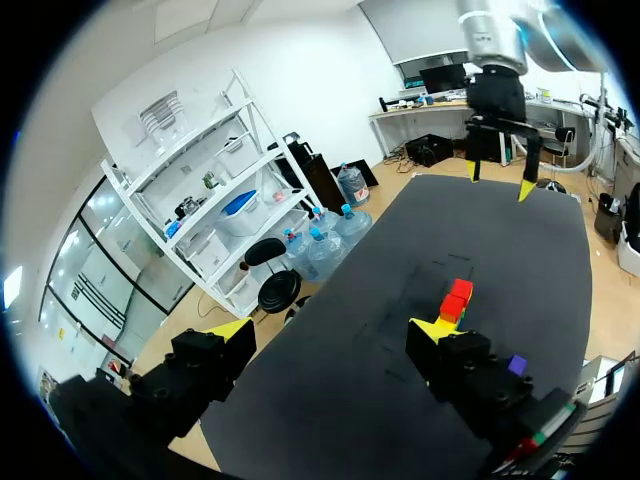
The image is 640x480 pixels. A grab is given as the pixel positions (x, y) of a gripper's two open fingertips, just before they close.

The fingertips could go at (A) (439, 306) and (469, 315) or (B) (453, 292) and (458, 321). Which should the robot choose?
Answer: A

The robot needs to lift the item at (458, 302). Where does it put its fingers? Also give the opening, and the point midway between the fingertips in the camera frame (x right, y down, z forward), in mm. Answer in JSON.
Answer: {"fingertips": [[442, 301], [470, 312]], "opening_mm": 54, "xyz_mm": [199, 99, 277]}

